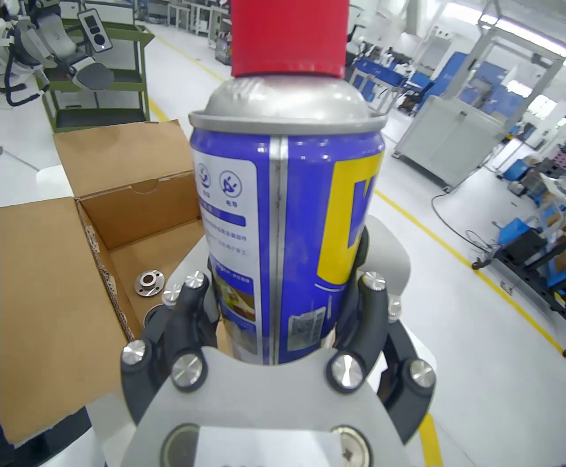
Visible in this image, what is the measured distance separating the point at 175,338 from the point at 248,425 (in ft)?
0.11

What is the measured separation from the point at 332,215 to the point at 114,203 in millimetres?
445

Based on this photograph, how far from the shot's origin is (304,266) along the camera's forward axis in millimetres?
73

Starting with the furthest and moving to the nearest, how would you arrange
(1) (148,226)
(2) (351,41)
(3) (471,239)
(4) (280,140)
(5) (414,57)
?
(5) (414,57) > (2) (351,41) > (3) (471,239) > (1) (148,226) > (4) (280,140)

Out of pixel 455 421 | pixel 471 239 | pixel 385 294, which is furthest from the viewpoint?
pixel 471 239

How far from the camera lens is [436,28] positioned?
386.6cm

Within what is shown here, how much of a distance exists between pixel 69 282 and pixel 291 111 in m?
0.34

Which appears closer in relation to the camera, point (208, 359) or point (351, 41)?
point (208, 359)

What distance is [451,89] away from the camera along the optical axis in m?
2.42

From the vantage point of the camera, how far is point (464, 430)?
89.0 cm

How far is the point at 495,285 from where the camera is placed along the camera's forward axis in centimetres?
164.8

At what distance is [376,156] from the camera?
62mm

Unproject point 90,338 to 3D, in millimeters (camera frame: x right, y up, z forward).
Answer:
(-196, -120, 224)

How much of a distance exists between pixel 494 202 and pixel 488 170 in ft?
5.90

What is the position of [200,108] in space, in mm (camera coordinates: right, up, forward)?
(-812, 1394, 2429)

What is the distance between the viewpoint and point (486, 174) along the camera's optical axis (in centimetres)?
386.0

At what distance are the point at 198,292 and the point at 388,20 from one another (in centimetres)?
644.8

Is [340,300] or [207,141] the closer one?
[207,141]

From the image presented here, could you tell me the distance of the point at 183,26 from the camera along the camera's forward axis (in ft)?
16.21

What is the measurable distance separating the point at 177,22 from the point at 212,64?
7.822 feet

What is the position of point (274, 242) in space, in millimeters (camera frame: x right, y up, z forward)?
(1, -5, 68)

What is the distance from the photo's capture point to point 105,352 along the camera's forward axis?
22.1cm
